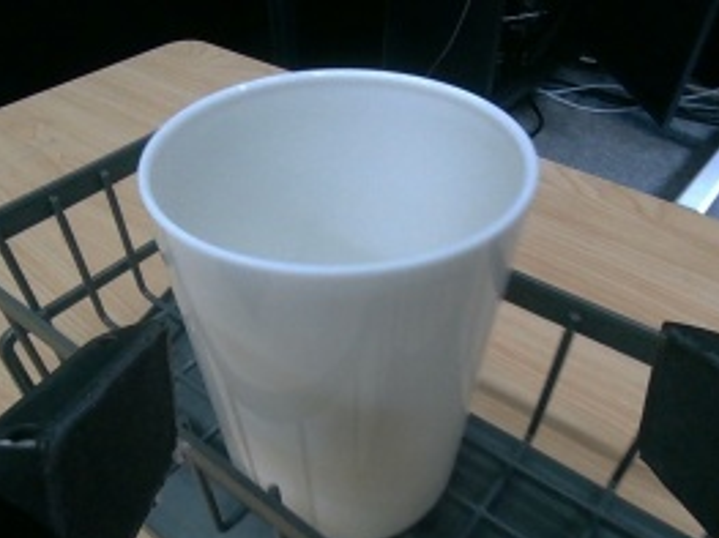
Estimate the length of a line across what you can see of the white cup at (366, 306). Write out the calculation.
Physical size ≈ 6.3 cm
Opposite edges: (160, 245), (485, 342)
Size in the image = sqrt((485 - 160)^2 + (342 - 245)^2) = 339 px
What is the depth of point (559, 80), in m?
1.92
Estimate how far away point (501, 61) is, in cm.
164.1
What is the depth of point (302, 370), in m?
0.11
